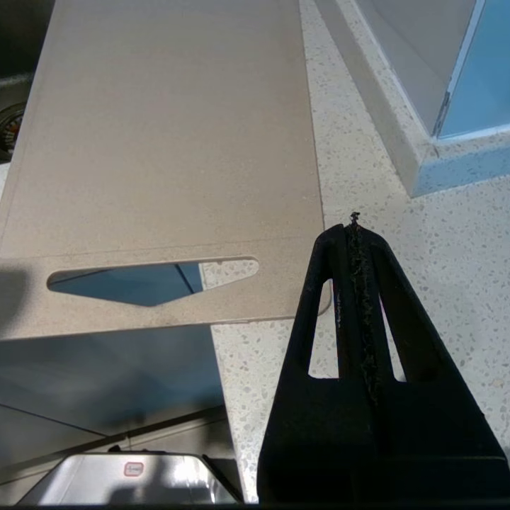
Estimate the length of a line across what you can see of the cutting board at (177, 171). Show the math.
Actual span ≈ 26.2 cm
Edge pixels: (8, 171), (317, 171)
Span in the image = 317 - 8 = 309 px
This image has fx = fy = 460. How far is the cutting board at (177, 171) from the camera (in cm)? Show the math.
Depth = focal length × actual span / span in the image = 460 × 26.2 / 309 = 39.0 cm
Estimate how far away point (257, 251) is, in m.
0.35
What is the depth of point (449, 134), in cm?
33.1
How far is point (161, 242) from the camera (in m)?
0.35
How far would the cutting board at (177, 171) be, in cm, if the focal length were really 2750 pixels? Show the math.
Depth = focal length × actual span / span in the image = 2750 × 26.2 / 309 = 233.2 cm
